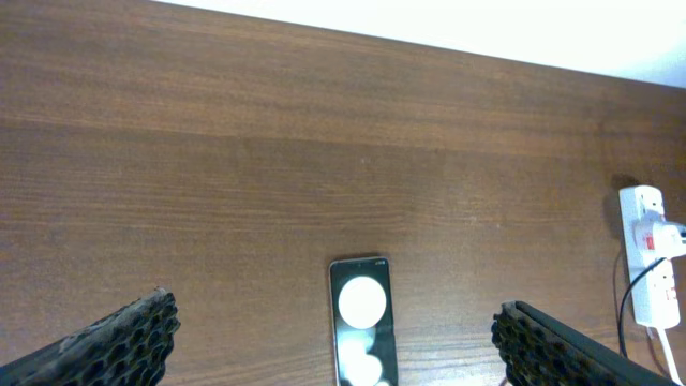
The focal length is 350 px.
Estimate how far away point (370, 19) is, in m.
0.426
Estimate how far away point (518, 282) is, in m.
0.463
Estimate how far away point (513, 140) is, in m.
0.498
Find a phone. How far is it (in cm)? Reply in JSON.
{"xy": [358, 275], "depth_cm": 39.5}
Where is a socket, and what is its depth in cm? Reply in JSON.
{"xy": [654, 294], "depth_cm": 50.0}
